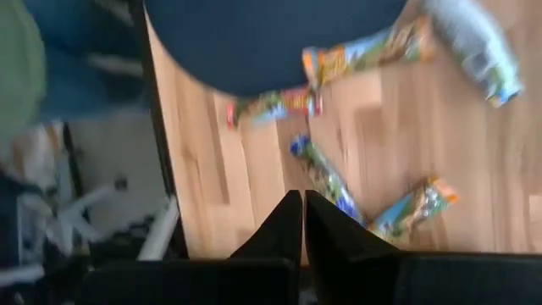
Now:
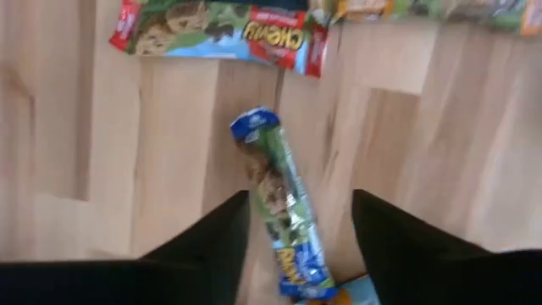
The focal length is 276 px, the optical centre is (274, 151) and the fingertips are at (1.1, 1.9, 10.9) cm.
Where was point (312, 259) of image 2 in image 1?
[346, 205]
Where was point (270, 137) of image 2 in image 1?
[308, 150]
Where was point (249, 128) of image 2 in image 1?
[297, 147]
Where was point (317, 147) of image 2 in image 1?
[335, 144]
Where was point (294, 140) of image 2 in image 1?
[322, 145]
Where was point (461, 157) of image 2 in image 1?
[417, 130]
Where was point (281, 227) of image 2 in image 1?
[326, 190]
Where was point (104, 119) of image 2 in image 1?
[229, 162]
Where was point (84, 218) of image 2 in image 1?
[230, 213]
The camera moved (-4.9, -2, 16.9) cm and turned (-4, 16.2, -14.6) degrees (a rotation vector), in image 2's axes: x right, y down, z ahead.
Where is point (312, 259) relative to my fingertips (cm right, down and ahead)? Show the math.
Same point in image 1: (346, 205)
Lens distortion: small
Without the rotation = (346, 205) rotated by (4, -16.2, 14.6) degrees = (254, 190)
Disparity in y = 190 - 259 = -69 px
Pixels from centre = 190 - 151 = 39 px
Depth = (focal length * move down - pixels from centre * move ahead) / disparity = (276 * (-2) - 39 * 16.9) / (-69) = (-552 - 659.1) / (-69) = -1211.1 / (-69) = 17.6 cm
Right of the camera = (x - centre x) * depth / focal length = (312 - 274) * 17.6 / 276 = 2.4 cm
Down from the camera = (y - centre y) * depth / focal length = (259 - 151) * 17.6 / 276 = 6.9 cm
From the fingertips = (right, down, depth) - fingertips = (2.4, 6.9, 17.6) - (1.1, 1.9, 10.9) = (1.3, 5.0, 6.7) cm
Is that point where the fingertips would close? no
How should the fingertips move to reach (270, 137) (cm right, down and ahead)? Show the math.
Same point in image 1: (308, 150)
Lens distortion: small
Without the rotation = (308, 150) rotated by (4, -16.2, 14.6) degrees = (232, 129)
Disparity in x = 232 - 270 = -38 px
Pixels from centre = 232 - 274 = -42 px
Depth = (focal length * move right - pixels from centre * move ahead) / disparity = (276 * (-4.9) - (-42) * 16.9) / (-38) = (-1352.4 - (-709.8)) / (-38) = -642.6 / (-38) = 16.9 cm
Right of the camera = (x - centre x) * depth / focal length = (270 - 274) * 16.9 / 276 = -0.2 cm
Down from the camera = (y - centre y) * depth / focal length = (137 - 151) * 16.9 / 276 = -0.9 cm
From the fingertips = (right, down, depth) - fingertips = (-0.2, -0.9, 16.9) - (1.1, 1.9, 10.9) = (-1.3, -2.8, 6.0) cm
Is that point where the fingertips would close? no
